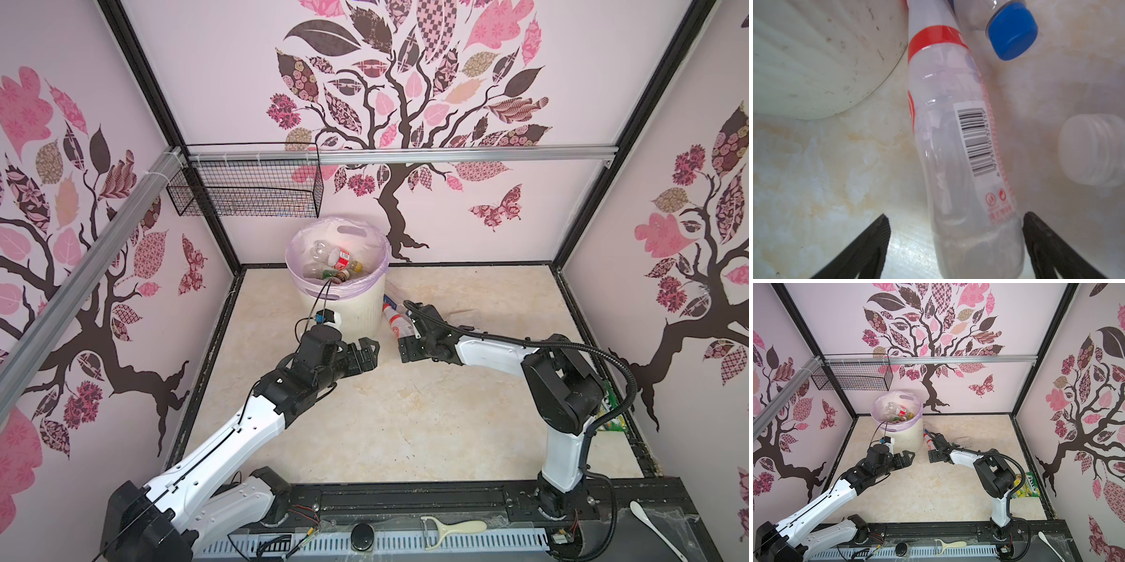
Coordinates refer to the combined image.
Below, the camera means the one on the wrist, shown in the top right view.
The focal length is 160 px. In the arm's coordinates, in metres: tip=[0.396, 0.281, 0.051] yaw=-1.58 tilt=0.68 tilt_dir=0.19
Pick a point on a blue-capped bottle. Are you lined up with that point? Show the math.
Blue-capped bottle: at (1012, 35)
Where the gripper would land, going straight down: (961, 205)
Error right in the picture: about 0.041 m
Error up in the picture: about 0.111 m
Picture right, in the arm's axes = (cos(yaw), sin(yaw)) = (cos(-1.58), sin(-1.58)) = (-0.009, -1.000)
Picture up, in the arm's axes = (-sin(yaw), cos(yaw)) = (1.000, -0.009)
Move = error right * picture right + error up * picture up = 0.041 * (-0.009, -1.000) + 0.111 * (1.000, -0.009) = (0.111, -0.042) m
Target = tip + move = (0.396, 0.281) + (0.111, -0.042) = (0.507, 0.239) m
Distance to move = sqrt(0.111^2 + (-0.042)^2) = 0.119 m
Lined up (within 0.02 m)? 0.119 >= 0.02, so no
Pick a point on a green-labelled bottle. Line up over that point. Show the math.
Green-labelled bottle: at (1116, 149)
Where the gripper would land, going straight down: (961, 205)
Error right in the picture: about 0.087 m
Error up in the picture: about 0.038 m
Picture right, in the arm's axes = (cos(yaw), sin(yaw)) = (cos(-1.58), sin(-1.58)) = (-0.009, -1.000)
Picture up, in the arm's axes = (-sin(yaw), cos(yaw)) = (1.000, -0.009)
Move = error right * picture right + error up * picture up = 0.087 * (-0.009, -1.000) + 0.038 * (1.000, -0.009) = (0.037, -0.087) m
Target = tip + move = (0.396, 0.281) + (0.037, -0.087) = (0.433, 0.194) m
Distance to move = sqrt(0.037^2 + (-0.087)^2) = 0.095 m
Lined up before the move (within 0.02 m)? 0.095 >= 0.02, so no
